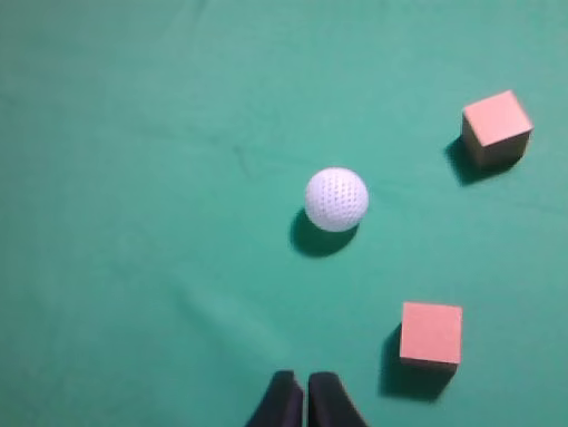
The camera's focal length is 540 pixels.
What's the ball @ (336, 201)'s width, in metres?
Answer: ~0.04 m
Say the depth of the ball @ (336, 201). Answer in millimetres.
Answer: ~330 mm
